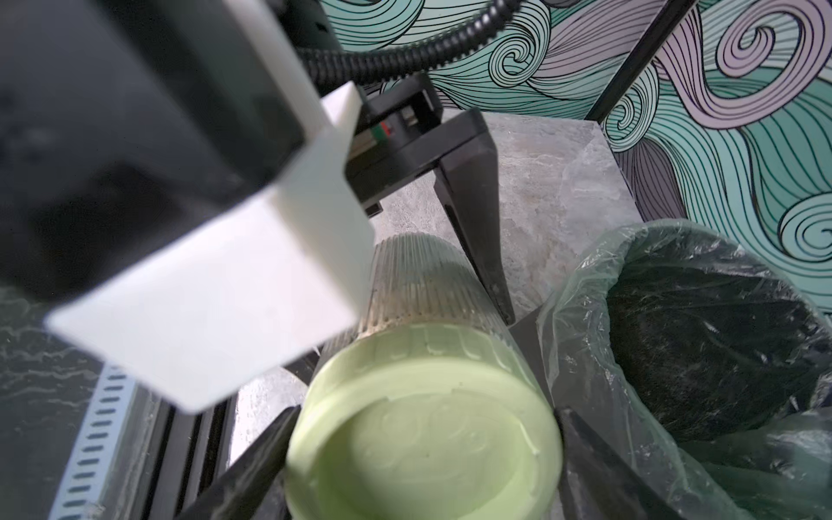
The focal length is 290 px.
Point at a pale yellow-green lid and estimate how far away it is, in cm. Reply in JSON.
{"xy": [426, 436], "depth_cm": 8.1}
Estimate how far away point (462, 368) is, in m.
0.072
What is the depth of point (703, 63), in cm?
52.0
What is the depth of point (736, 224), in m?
0.470
